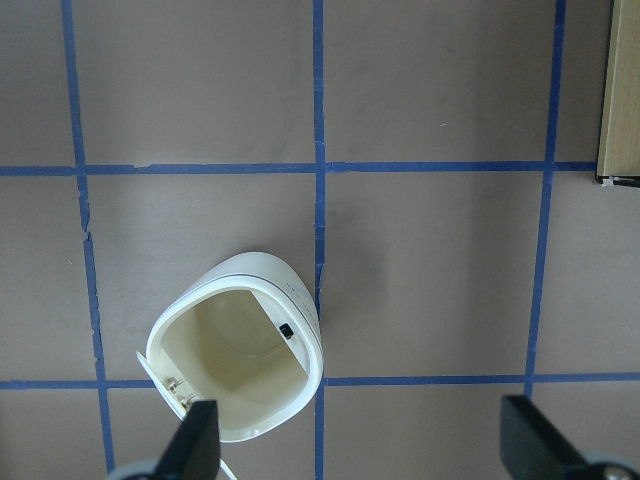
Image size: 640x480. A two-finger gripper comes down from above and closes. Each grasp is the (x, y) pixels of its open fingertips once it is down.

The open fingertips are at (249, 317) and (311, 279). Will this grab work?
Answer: Yes

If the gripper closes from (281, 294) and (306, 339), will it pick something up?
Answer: No

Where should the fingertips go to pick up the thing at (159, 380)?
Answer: [[270, 329], [317, 305]]

